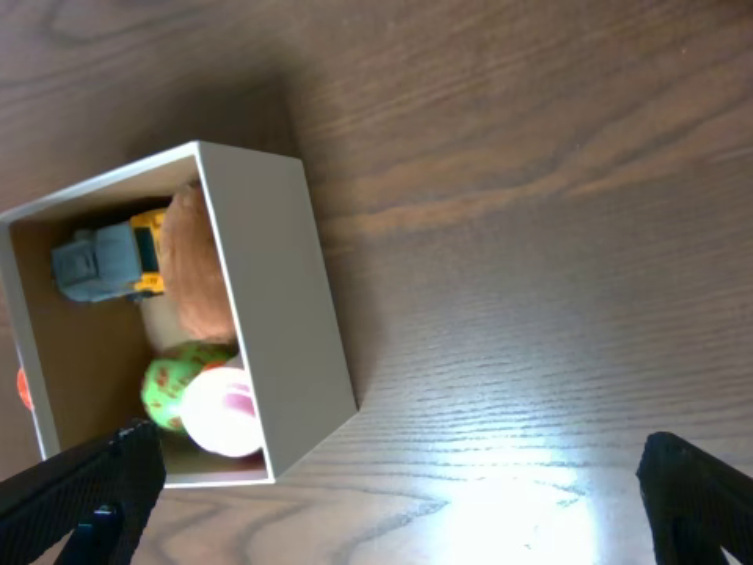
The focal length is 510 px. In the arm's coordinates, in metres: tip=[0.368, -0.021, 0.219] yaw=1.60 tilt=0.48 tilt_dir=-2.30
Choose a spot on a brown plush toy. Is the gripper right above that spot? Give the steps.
Brown plush toy: pixel (190, 261)
Spot straight below the gripper: (535, 300)
Offset right in the image ≈ -0.185 m
Offset up in the image ≈ 0.024 m
Image right, in the arm's axes = (cos(yaw), sin(yaw)) = (cos(1.60), sin(1.60)) = (-0.029, 1.000)
Image up, in the arm's axes = (-sin(yaw), cos(yaw)) = (-1.000, -0.029)
Move = offset right × image right + offset up × image up = -0.185 × (-0.029, 1.000) + 0.024 × (-1.000, -0.029) = (-0.019, -0.186) m
Goal = tip + move = (0.368, -0.021) + (-0.019, -0.186) = (0.349, -0.207) m
Distance to move = √((-0.019)² + (-0.186)²) = 0.187 m
Lined up (within 0.02 m)? 0.187 ≥ 0.02, so no
